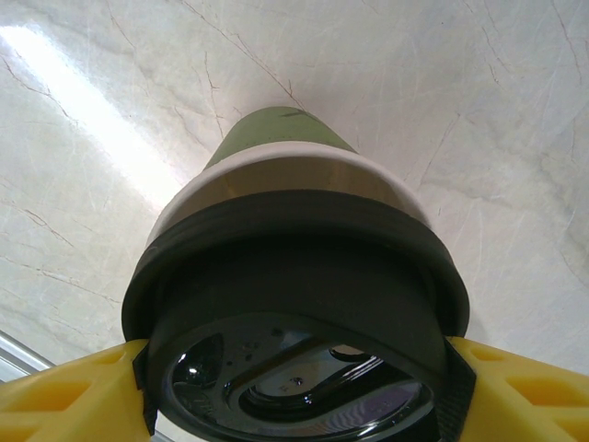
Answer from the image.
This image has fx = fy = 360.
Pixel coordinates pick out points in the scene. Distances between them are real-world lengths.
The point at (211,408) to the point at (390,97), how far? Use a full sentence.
The distance from the point at (211,408) to the point at (390,97) is 0.166 m.
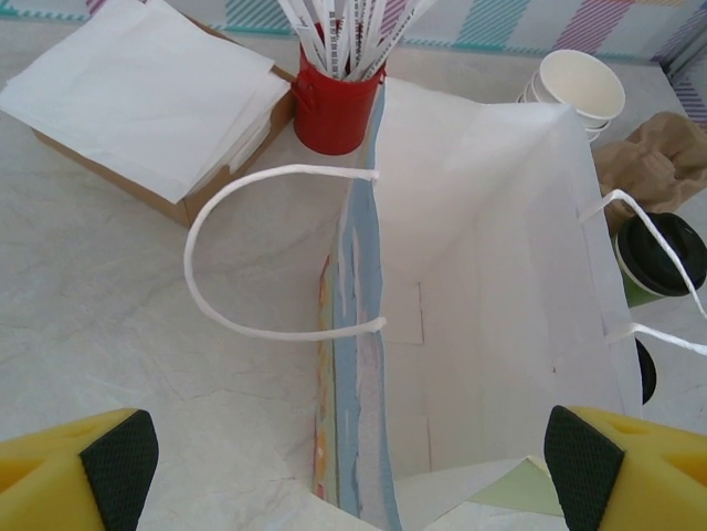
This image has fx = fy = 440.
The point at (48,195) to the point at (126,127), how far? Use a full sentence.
The distance from the point at (48,195) to the point at (126,127) is 0.115 m.
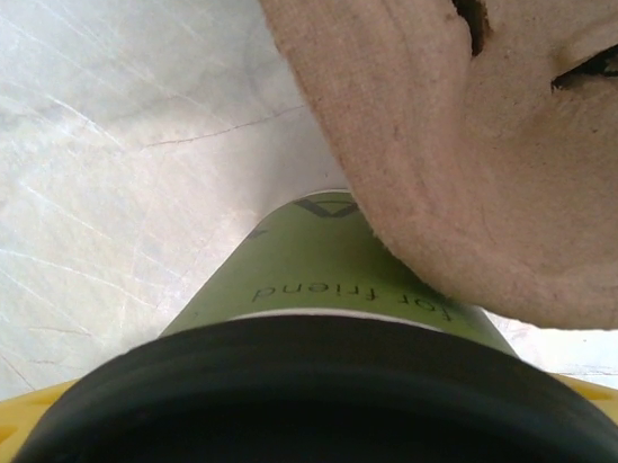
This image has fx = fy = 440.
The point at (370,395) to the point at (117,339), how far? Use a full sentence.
The distance from the point at (370,395) to the point at (117,339) is 0.154 m.
